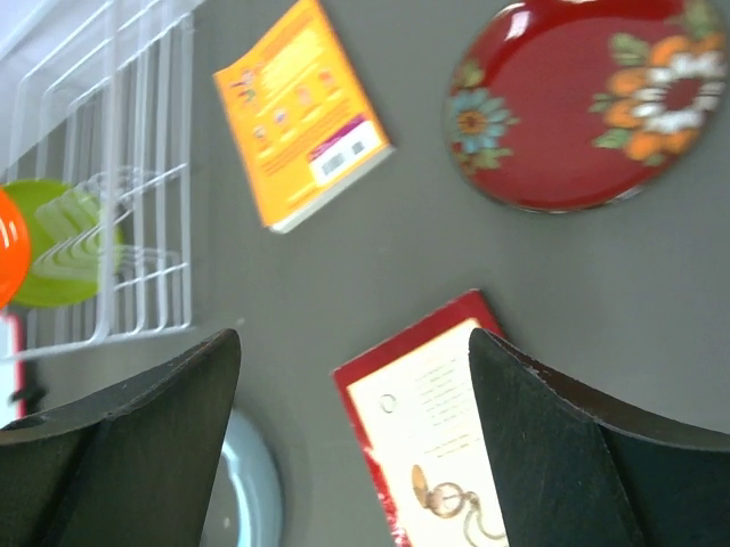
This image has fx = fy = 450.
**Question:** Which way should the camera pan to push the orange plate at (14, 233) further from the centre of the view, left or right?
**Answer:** right

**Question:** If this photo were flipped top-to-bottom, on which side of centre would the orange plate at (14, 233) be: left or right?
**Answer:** left

